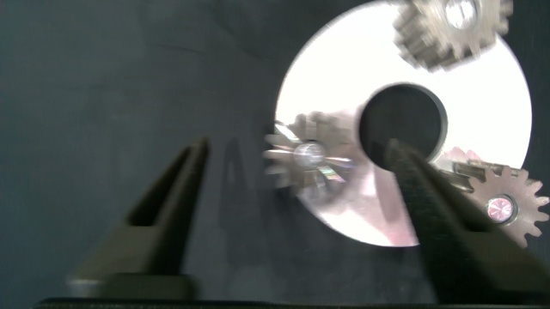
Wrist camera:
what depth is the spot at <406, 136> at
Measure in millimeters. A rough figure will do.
164 mm
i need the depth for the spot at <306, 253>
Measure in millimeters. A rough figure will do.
178 mm
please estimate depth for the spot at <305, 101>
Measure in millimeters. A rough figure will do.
160 mm
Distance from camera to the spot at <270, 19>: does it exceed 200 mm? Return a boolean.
False
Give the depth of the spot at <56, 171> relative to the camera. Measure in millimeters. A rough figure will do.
179 mm
